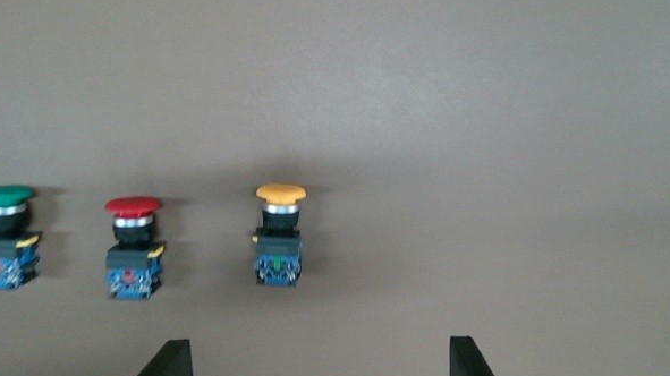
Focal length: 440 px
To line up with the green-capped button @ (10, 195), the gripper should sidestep left.
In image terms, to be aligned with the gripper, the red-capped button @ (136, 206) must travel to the right.
